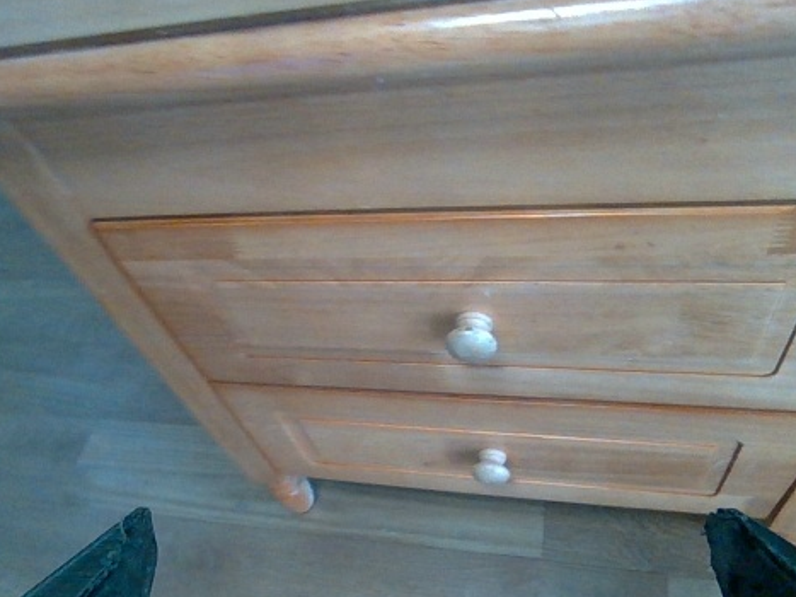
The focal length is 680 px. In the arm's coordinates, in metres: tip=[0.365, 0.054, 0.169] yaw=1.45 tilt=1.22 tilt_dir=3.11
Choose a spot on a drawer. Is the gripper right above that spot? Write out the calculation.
Drawer: at (331, 314)
Spot straight below the gripper: below the image
Gap right in the image: about -0.067 m
Gap up in the image: about 0.208 m
Image right, in the arm's axes = (cos(yaw), sin(yaw)) = (cos(1.45), sin(1.45)) = (0.121, 0.993)
Image up, in the arm's axes = (-sin(yaw), cos(yaw)) = (-0.993, 0.121)
Move = gap right * image right + gap up * image up = -0.067 * (0.121, 0.993) + 0.208 * (-0.993, 0.121) = (-0.215, -0.041) m
New position = tip + move = (0.365, 0.054) + (-0.215, -0.041) = (0.150, 0.013) m
Length of the move = sqrt((-0.215)^2 + (-0.041)^2) = 0.219 m
Lined up (within 0.02 m)? 0.219 >= 0.02, so no
